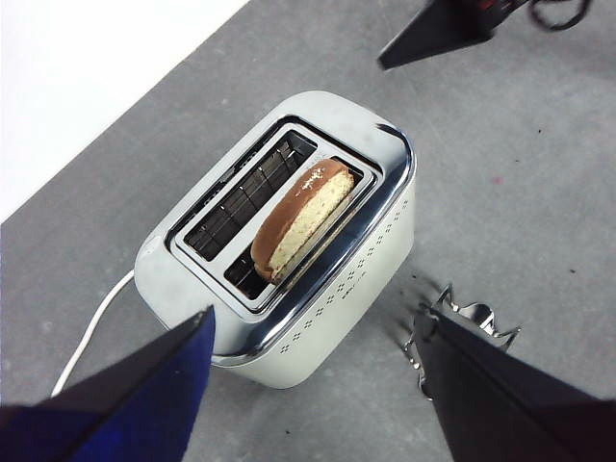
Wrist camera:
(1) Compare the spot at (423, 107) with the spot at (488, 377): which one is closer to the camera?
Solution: The spot at (488, 377), it seems.
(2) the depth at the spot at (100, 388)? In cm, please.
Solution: 8.4 centimeters, roughly.
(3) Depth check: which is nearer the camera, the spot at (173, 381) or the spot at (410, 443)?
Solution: The spot at (173, 381), I think.
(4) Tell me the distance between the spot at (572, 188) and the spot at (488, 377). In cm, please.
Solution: About 50.3 centimeters apart.
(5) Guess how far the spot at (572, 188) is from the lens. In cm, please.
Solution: Estimated at 51.0 centimeters.
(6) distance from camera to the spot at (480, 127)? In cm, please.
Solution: It's about 57.0 centimeters away.
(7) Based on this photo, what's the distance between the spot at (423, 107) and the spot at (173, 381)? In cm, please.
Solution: Around 57.3 centimeters, point to point.
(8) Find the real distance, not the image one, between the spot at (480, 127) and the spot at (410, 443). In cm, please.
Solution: Approximately 39.0 centimeters.
